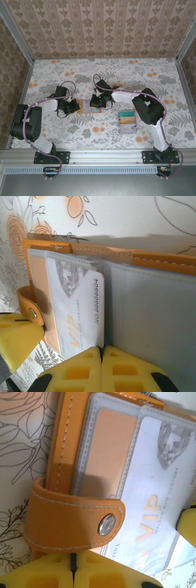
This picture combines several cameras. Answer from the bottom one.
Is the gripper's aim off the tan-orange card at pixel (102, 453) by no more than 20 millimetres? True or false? false
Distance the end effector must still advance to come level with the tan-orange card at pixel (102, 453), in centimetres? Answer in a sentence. In the gripper's forward direction, the gap from the tips to the tan-orange card at pixel (102, 453) measures 1.4 centimetres.
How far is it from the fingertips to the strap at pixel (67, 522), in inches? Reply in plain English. Straight-line range from the fingertips to the strap at pixel (67, 522): 1.1 inches.
